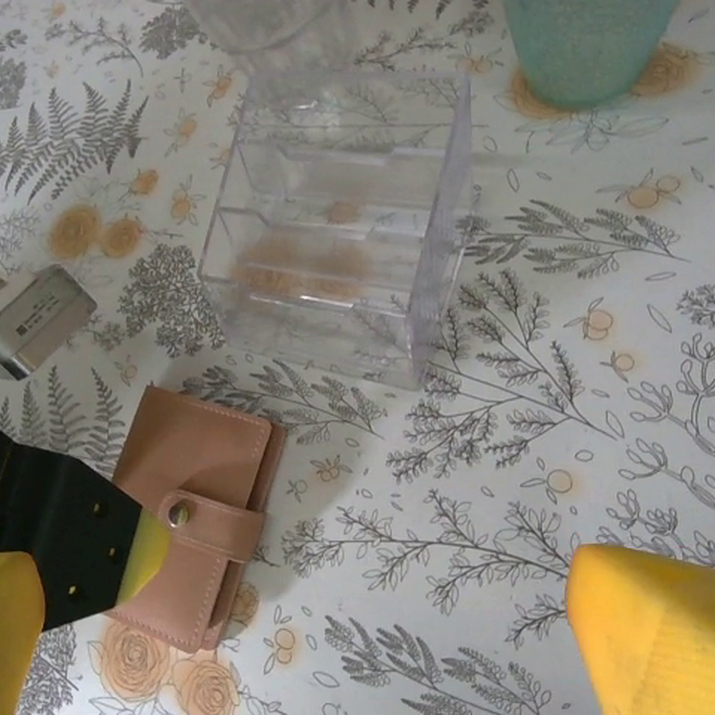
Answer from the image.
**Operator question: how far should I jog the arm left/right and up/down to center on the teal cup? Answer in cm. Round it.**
right 12 cm, up 9 cm

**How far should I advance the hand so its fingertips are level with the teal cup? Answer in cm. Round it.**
20 cm

